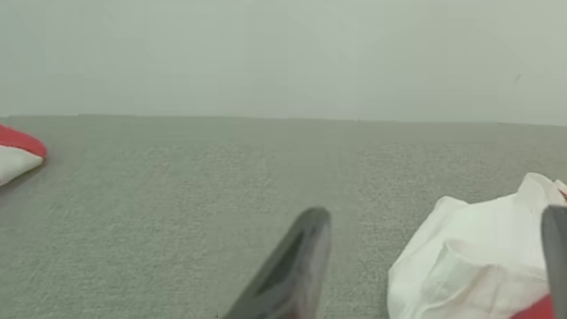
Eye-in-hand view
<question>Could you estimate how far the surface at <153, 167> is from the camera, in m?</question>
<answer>0.395 m.</answer>
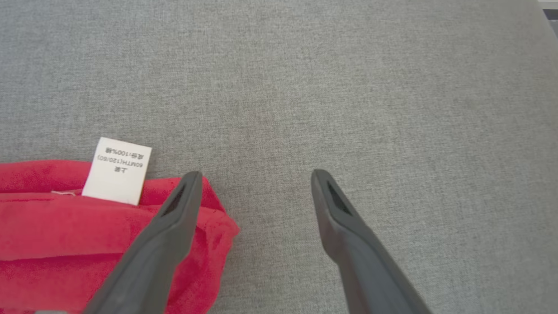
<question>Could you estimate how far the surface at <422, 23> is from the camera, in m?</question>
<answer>0.211 m.</answer>
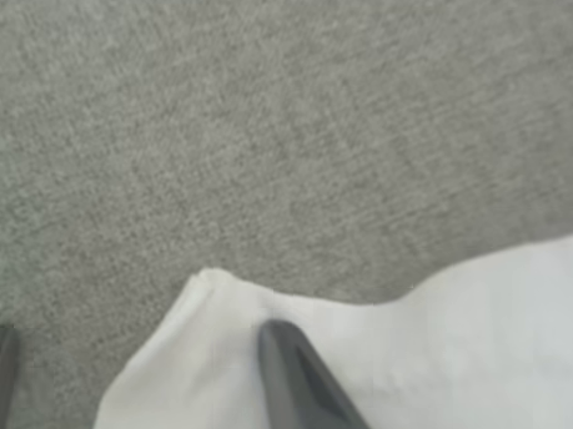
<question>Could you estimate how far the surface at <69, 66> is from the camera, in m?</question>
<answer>0.107 m.</answer>
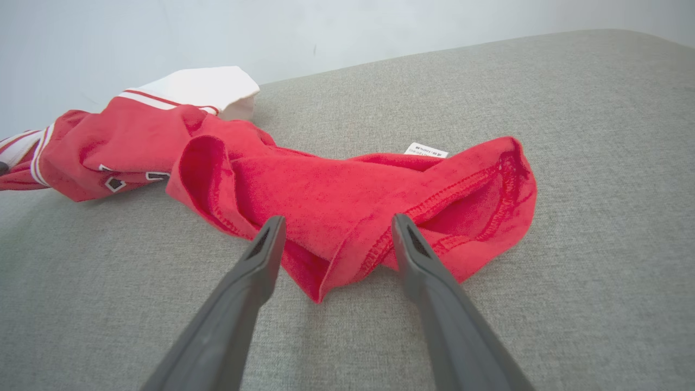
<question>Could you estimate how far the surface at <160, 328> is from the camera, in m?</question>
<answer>0.148 m.</answer>
